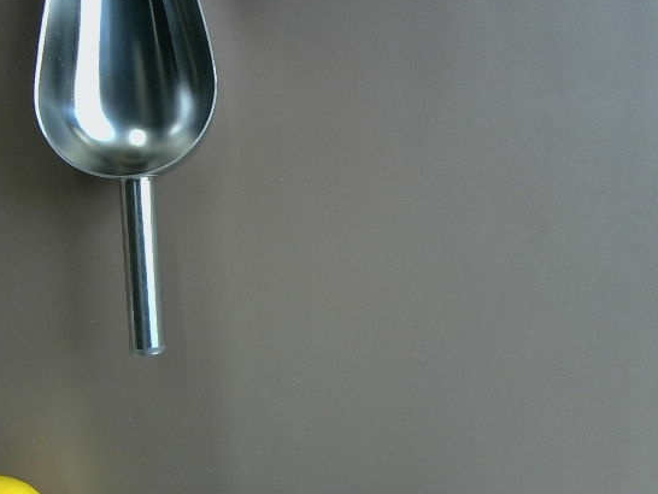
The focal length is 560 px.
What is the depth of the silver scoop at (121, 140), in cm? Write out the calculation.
True span: about 7.8 cm
Opposite edges: (47, 140), (199, 140)
Apparent span = 199 - 47 = 152 px
Distance from the camera = focal length * true span / apparent span = 560 * 7.8 / 152 = 28.7 cm
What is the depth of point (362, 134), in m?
0.335
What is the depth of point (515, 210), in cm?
34.1
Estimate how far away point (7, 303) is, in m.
0.349
